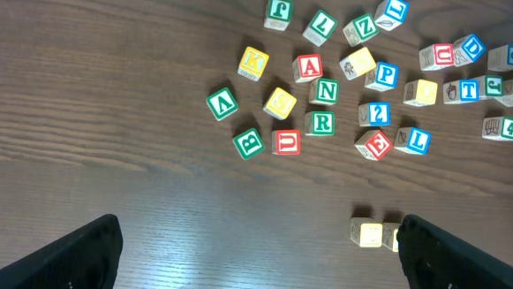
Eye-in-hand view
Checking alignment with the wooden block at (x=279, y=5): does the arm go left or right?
right

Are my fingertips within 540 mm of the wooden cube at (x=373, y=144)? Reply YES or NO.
YES

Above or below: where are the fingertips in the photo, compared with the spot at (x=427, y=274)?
above

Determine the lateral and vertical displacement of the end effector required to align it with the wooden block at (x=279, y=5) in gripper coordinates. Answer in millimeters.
right 28 mm; up 54 mm

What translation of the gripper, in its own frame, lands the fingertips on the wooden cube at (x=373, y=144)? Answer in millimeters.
right 153 mm; down 110 mm; forward 259 mm

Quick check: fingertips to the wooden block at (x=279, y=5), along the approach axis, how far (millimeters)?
328 mm

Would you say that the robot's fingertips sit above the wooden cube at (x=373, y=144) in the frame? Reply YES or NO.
NO

